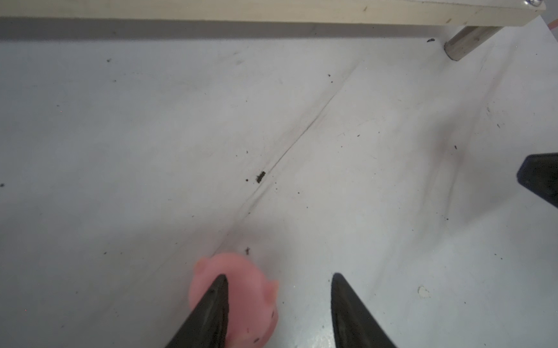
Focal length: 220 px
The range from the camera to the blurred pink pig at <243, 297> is 9.9cm.
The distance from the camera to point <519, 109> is 24.7cm.
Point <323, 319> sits 13.0cm from the camera.
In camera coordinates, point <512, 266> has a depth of 18.1cm.
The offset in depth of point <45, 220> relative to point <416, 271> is -4.9cm.
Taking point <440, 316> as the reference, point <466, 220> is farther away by 2.8cm.
